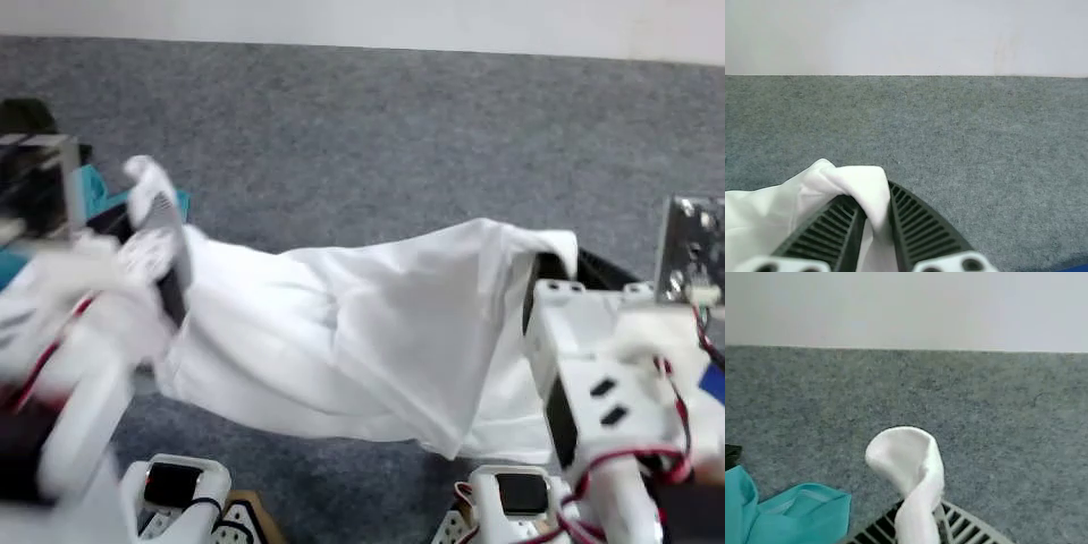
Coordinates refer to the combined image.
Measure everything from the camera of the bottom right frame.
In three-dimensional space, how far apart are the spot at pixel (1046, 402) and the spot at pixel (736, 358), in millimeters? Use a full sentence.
In the real scene, the spot at pixel (1046, 402) and the spot at pixel (736, 358) are separated by 360 millimeters, point to point.
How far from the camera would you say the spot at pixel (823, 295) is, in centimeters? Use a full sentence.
In camera coordinates, the spot at pixel (823, 295) has a depth of 51.9 centimeters.
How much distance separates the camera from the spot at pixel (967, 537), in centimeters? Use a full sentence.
The z-distance from the camera to the spot at pixel (967, 537) is 10.6 centimeters.
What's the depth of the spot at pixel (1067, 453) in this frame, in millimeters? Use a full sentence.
The camera sees the spot at pixel (1067, 453) at a depth of 433 millimeters.
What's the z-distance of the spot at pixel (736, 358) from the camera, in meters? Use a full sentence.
The depth of the spot at pixel (736, 358) is 0.528 meters.
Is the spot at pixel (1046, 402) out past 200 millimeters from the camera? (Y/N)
Y
